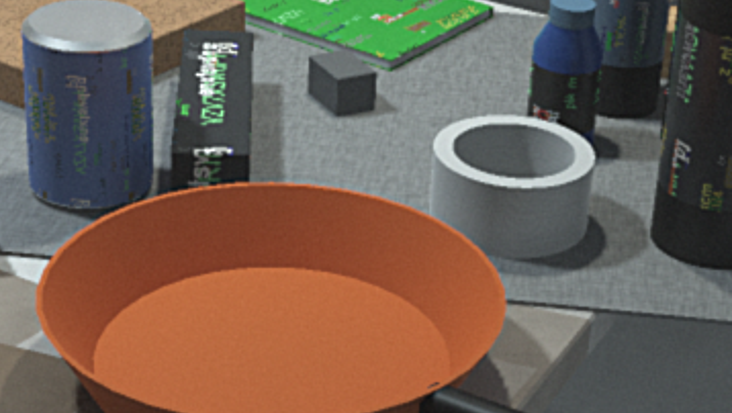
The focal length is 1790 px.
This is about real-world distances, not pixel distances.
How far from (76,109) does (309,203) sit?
14.7 centimetres

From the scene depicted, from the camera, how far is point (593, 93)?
1.186 m

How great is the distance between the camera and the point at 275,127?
1.216m

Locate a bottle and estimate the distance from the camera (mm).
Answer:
[567, 66], 1168 mm

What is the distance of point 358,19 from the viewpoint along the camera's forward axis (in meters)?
1.367

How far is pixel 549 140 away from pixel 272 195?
7.39 inches

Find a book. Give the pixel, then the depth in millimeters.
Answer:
(344,5), 1391 millimeters

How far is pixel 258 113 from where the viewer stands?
1234 mm

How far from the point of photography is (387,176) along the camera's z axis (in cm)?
116.0

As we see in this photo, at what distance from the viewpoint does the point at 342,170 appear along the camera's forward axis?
1.165 m

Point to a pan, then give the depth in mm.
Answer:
(311, 338), 979 mm

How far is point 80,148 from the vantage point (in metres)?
1.078

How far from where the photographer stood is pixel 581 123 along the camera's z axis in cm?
119.1

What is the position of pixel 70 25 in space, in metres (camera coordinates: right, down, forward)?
(-0.171, -0.105, 1.071)

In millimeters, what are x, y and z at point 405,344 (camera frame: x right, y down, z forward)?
(22, 75, 977)
